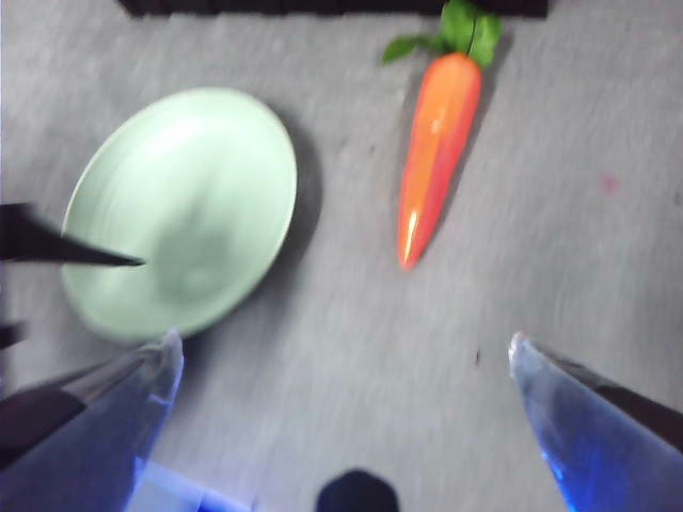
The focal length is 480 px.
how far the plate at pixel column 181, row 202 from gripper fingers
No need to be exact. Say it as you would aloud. twelve inches
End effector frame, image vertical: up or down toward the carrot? up
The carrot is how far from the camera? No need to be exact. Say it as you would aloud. twelve inches
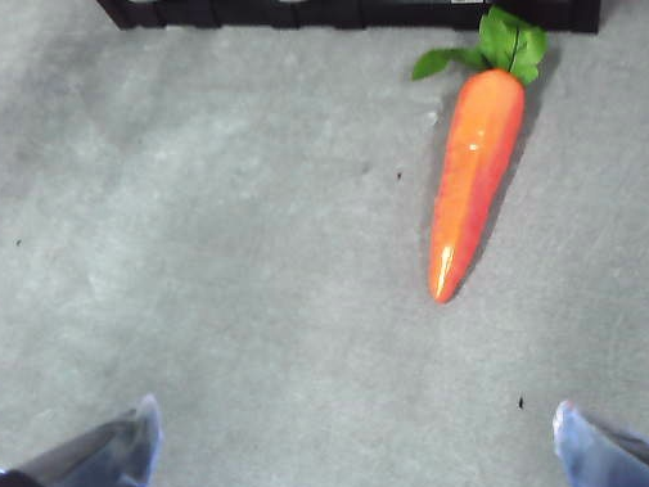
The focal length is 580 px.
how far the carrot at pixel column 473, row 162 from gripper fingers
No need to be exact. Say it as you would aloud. nine inches
